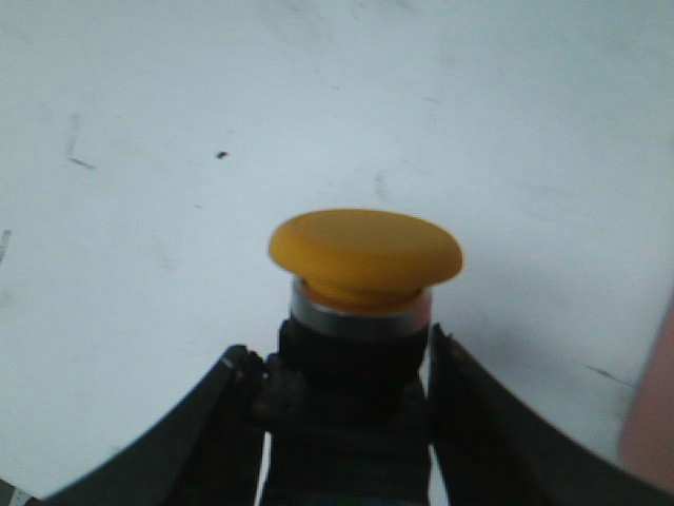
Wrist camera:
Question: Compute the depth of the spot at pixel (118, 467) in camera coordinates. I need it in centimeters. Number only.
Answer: 7.0

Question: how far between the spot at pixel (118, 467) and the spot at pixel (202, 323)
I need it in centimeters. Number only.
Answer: 23.8

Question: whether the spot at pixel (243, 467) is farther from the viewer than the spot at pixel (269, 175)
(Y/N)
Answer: N

